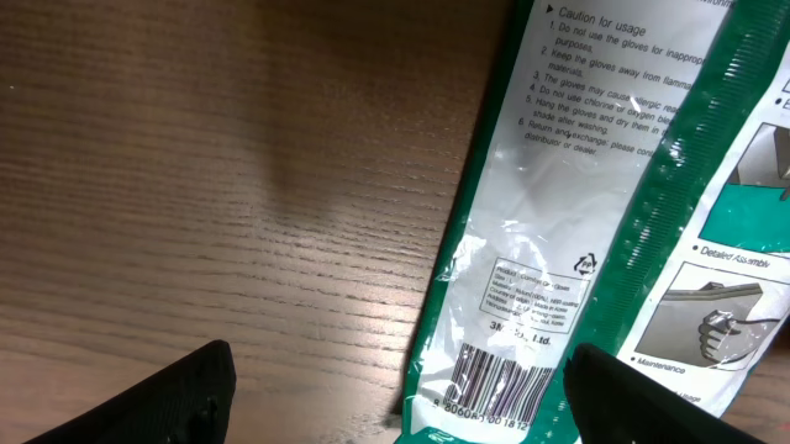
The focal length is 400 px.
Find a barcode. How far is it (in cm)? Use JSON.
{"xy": [498, 389], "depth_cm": 15.2}
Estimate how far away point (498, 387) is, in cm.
15.2
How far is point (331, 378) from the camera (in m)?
0.17
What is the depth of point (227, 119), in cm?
13.0
